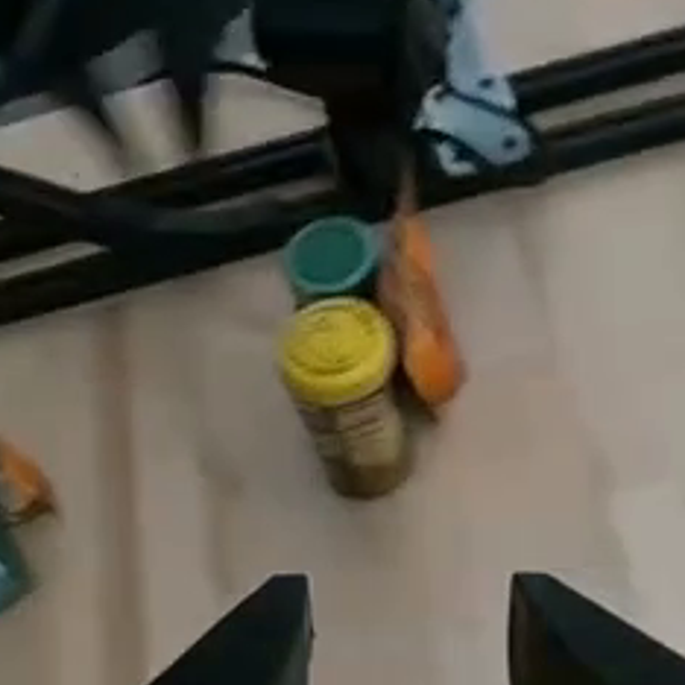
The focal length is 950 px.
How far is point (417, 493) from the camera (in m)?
0.48
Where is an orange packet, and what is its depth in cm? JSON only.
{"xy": [423, 326], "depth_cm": 45.0}
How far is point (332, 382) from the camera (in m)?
0.40
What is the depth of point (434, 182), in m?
0.56
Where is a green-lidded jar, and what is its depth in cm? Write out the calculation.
Pixel: (329, 261)
Edge pixels: (285, 259), (379, 259)
Size in pixels = 379 − 285 = 94 px
Real size ≈ 4.3 cm
Distance = focal length × real size / size in pixels = 950 × 4.3 / 94 = 43.5 cm
